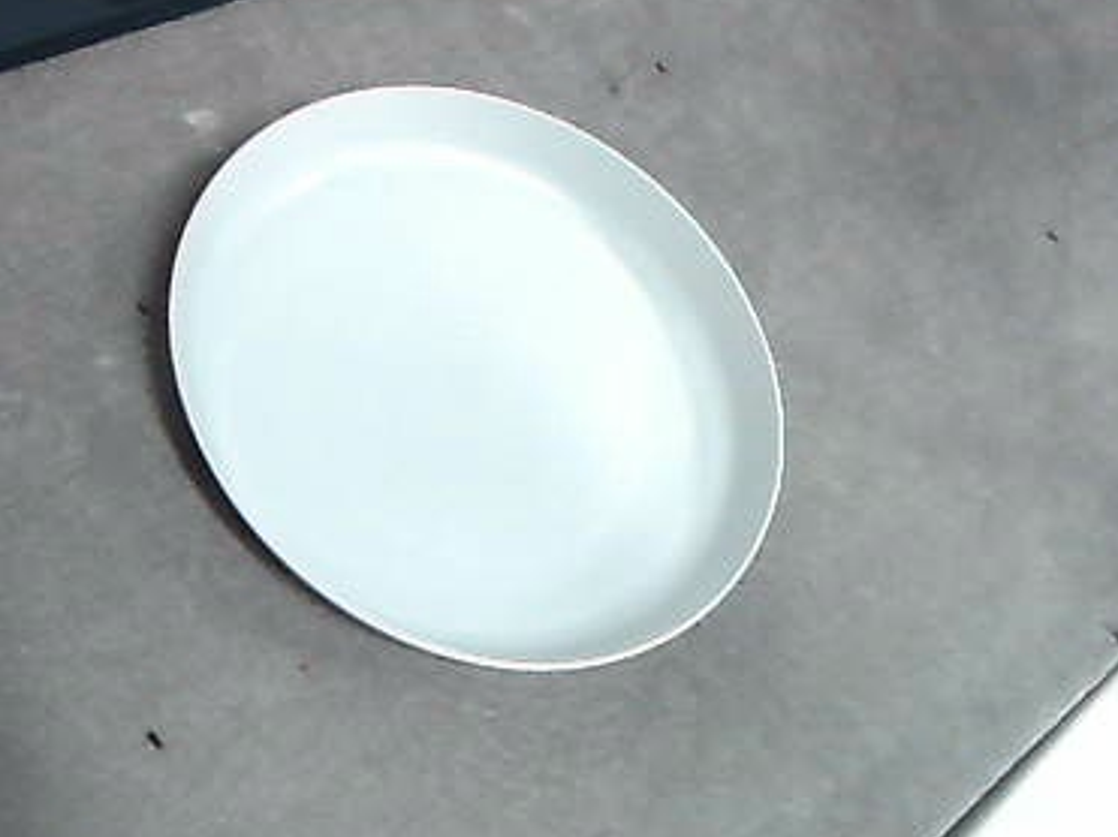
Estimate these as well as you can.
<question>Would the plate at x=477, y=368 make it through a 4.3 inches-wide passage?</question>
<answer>No</answer>
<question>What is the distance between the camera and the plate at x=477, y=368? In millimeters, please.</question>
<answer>407</answer>
